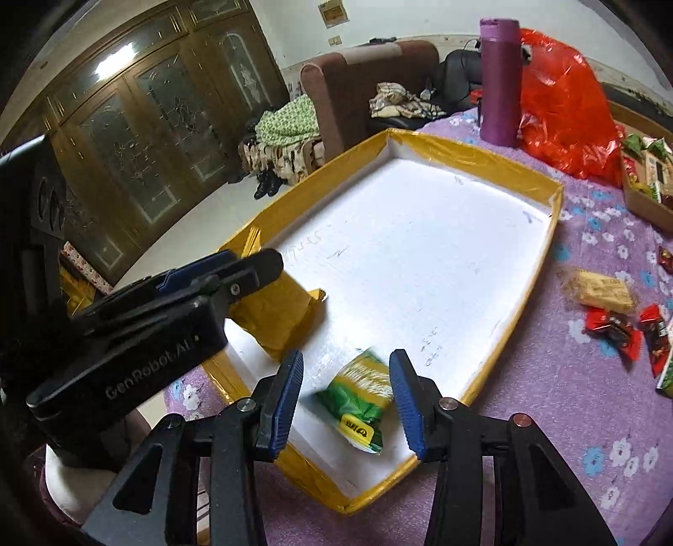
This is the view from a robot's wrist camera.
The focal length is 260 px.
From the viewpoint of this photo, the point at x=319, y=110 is 1.110m away.
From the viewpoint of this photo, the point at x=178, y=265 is 1.845m away.
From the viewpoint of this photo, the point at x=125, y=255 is 2.137m away.
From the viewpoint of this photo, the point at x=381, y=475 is 0.124m away.
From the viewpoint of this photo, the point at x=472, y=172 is 0.248m away.
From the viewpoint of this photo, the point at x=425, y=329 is 0.174m away.
